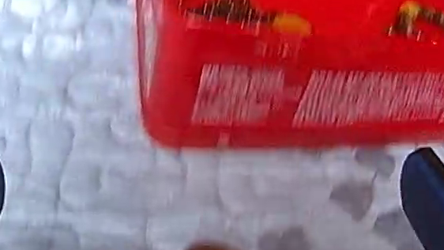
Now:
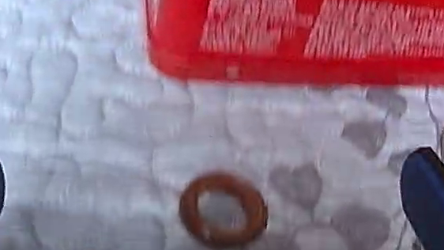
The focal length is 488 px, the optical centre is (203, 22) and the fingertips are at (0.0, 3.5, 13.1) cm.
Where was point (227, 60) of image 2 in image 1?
[217, 130]
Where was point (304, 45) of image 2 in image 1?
[293, 115]
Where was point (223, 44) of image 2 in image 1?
[213, 118]
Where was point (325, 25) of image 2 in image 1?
[313, 96]
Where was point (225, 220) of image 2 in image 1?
out of view
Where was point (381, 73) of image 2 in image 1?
[370, 134]
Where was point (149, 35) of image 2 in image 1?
[143, 104]
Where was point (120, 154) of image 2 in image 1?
[115, 225]
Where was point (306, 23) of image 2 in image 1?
[294, 96]
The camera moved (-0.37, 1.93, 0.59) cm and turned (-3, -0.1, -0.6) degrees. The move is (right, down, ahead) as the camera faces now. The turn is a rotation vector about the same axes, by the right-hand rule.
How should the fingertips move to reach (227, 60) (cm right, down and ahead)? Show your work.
Same point in image 1: (217, 130)
Lens distortion: small
Without the rotation = (217, 130) rotated by (3, 0.1, 0.6) degrees = (217, 104)
Shift in y = 104 − 60 = 44 px
Pixels from centre = 104 − 22 = 82 px
Depth = (focal length × move down − pixels from centre × move ahead) / shift = (488 × 1.93 − 82 × 0.59) / 44 = (941.84 − 48.38) / 44 = 893.46 / 44 = 20.3 cm
Right of the camera = (x − centre x) × depth / focal length = (227 − 203) × 20.3 / 488 = 1.0 cm
Down from the camera = (y − centre y) × depth / focal length = (60 − 22) × 20.3 / 488 = 1.6 cm
From the fingertips = (right, down, depth) − fingertips = (1.0, 1.6, 20.3) − (0.0, 3.5, 13.1) = (1.0, -1.9, 7.2) cm
Between the fingers? no
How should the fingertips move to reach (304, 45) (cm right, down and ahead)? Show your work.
Same point in image 1: (293, 115)
Lens distortion: small
Without the rotation = (293, 115) rotated by (3, 0.1, 0.6) degrees = (292, 90)
Shift in y = 90 − 45 = 45 px
Pixels from centre = 90 − 22 = 68 px
Depth = (focal length × move down − pixels from centre × move ahead) / shift = (488 × 1.93 − 68 × 0.59) / 45 = (941.84 − 40.12) / 45 = 901.72 / 45 = 20.0 cm
Right of the camera = (x − centre x) × depth / focal length = (304 − 203) × 20.0 / 488 = 4.1 cm
Down from the camera = (y − centre y) × depth / focal length = (45 − 22) × 20.0 / 488 = 0.9 cm
From the fingertips = (right, down, depth) − fingertips = (4.1, 0.9, 20.0) − (0.0, 3.5, 13.1) = (4.1, -2.6, 6.9) cm
Between the fingers? no
